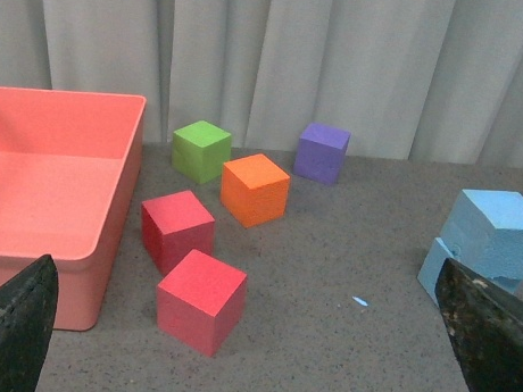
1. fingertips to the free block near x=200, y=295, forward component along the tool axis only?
Approx. 21.4 cm.
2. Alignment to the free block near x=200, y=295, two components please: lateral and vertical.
0.9 cm to the left; 20.4 cm down.
